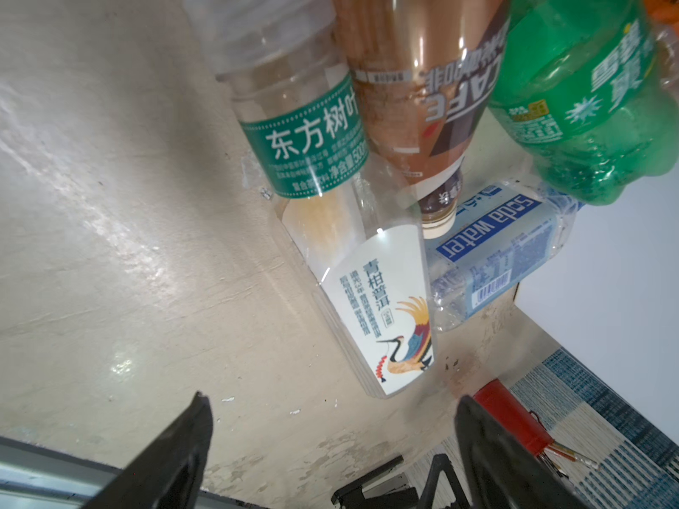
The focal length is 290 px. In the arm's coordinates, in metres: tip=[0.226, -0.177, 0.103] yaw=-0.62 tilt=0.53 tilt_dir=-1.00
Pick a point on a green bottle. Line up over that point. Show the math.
Green bottle: at (579, 101)
Going straight down, the gripper lands at: (251, 251)
Gap right in the picture ≈ 0.136 m
Gap up in the picture ≈ 0.070 m
Picture right, in the arm's axes = (cos(yaw), sin(yaw)) = (cos(-0.62), sin(-0.62)) = (0.814, -0.581)
Picture up, in the arm's axes = (-sin(yaw), cos(yaw)) = (0.581, 0.814)
Move = gap right · picture right + gap up · picture up = 0.136 · (0.814, -0.581) + 0.070 · (0.581, 0.814) = (0.151, -0.022) m
New position = tip + move = (0.226, -0.177) + (0.151, -0.022) = (0.377, -0.199) m
Length of the move = √(0.151² + (-0.022)²) = 0.153 m
Lined up already (within 0.02 m)? 0.153 ≥ 0.02, so no
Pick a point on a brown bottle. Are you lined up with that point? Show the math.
Brown bottle: at (424, 50)
Going straight down, the gripper lands at: (251, 251)
Gap right in the picture ≈ 0.049 m
Gap up in the picture ≈ 0.090 m
Picture right, in the arm's axes = (cos(yaw), sin(yaw)) = (cos(-0.62), sin(-0.62)) = (0.814, -0.581)
Picture up, in the arm's axes = (-sin(yaw), cos(yaw)) = (0.581, 0.814)
Move = gap right · picture right + gap up · picture up = 0.049 · (0.814, -0.581) + 0.090 · (0.581, 0.814) = (0.092, 0.045) m
New position = tip + move = (0.226, -0.177) + (0.092, 0.045) = (0.318, -0.132) m
Length of the move = √(0.092² + 0.045²) = 0.102 m
Lined up (within 0.02 m)? 0.102 ≥ 0.02, so no
